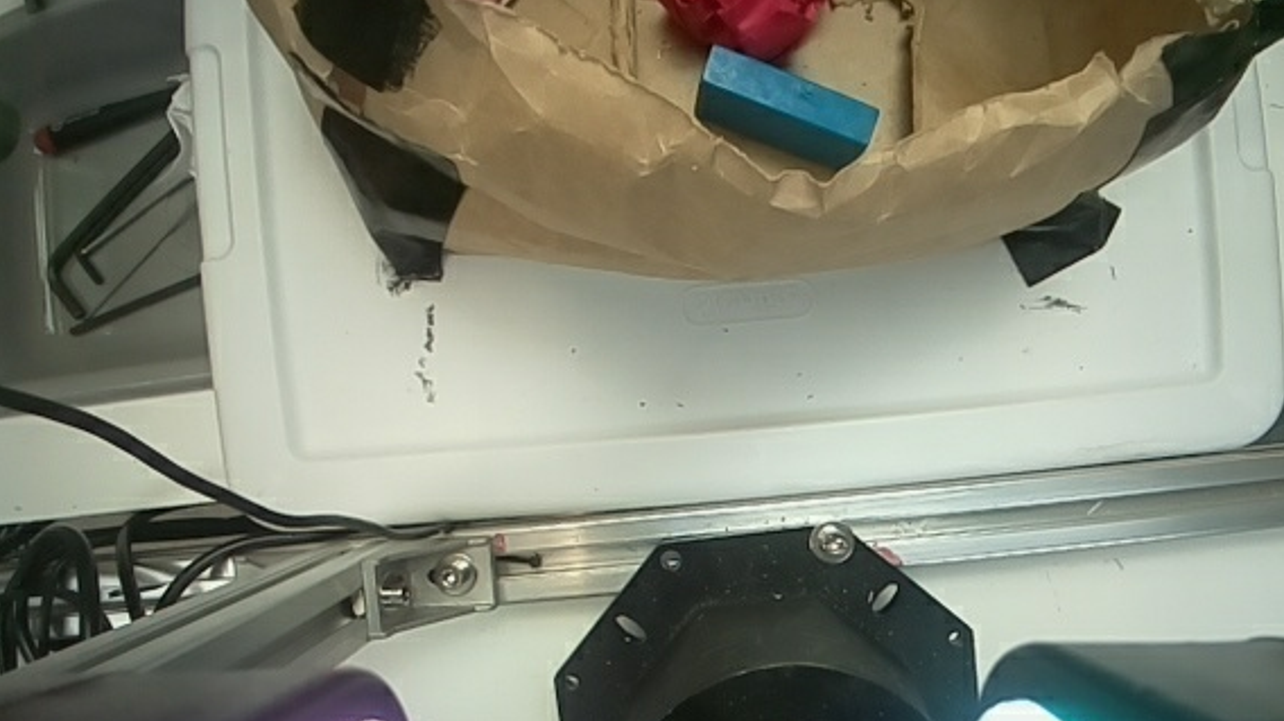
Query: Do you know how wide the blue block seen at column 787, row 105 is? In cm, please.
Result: About 2.5 cm
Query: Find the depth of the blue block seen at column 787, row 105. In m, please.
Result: About 0.254 m
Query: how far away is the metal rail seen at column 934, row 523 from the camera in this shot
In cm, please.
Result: About 28.0 cm
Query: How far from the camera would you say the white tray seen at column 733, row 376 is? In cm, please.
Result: About 28.4 cm
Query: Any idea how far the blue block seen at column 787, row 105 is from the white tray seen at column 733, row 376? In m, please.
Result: About 0.097 m
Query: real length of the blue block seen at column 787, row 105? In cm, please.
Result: About 6.2 cm
